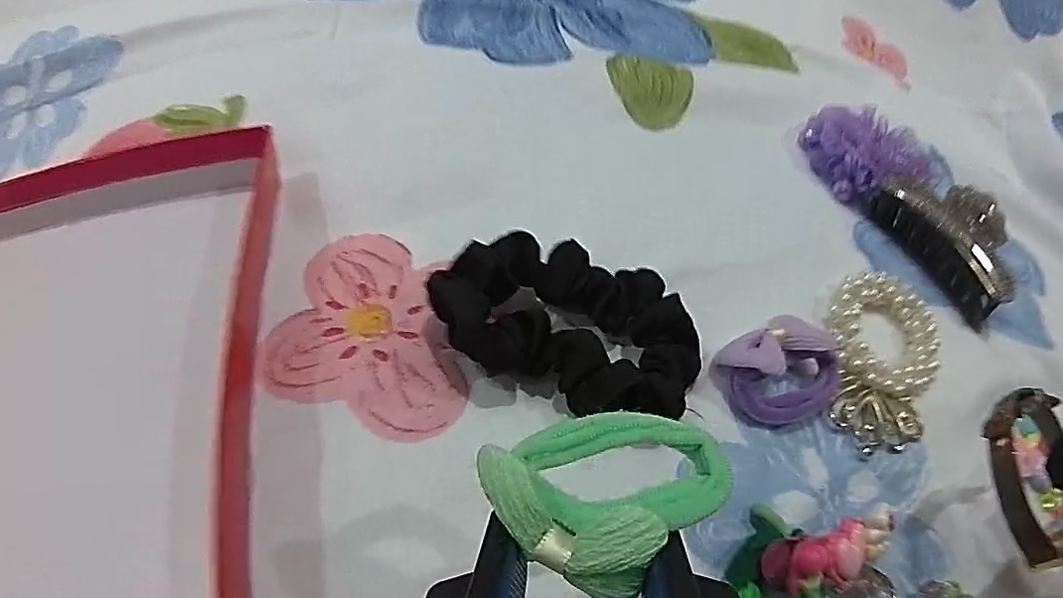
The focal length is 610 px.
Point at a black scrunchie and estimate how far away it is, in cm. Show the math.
Pixel: (568, 329)
Edge pixels: (431, 276), (700, 374)
Size in pixels = √((700 - 431)² + (374 - 276)²) = 286 px
True size ≈ 9.2 cm
Distance from the camera = focal length · true size / size in pixels = 610 · 9.2 / 286 = 19.6 cm
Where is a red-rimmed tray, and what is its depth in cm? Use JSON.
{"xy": [240, 359], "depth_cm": 15.9}
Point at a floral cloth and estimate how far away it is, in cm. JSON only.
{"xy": [509, 20], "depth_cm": 29.8}
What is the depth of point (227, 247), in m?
0.199
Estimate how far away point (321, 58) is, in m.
0.250
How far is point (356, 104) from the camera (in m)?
0.241
